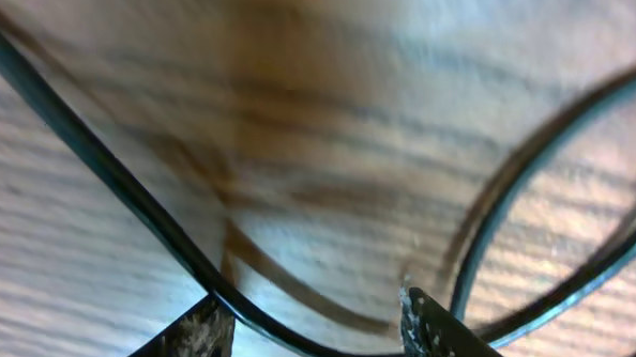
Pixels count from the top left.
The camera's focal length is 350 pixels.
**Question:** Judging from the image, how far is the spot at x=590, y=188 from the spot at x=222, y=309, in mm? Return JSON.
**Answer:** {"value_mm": 98}

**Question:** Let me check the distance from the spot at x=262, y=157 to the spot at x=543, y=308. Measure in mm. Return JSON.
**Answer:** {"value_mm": 98}

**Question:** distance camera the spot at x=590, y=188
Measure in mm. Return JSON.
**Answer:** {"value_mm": 89}

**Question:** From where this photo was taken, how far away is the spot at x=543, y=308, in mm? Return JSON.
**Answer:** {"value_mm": 106}

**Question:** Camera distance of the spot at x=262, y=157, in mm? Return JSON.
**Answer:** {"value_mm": 80}

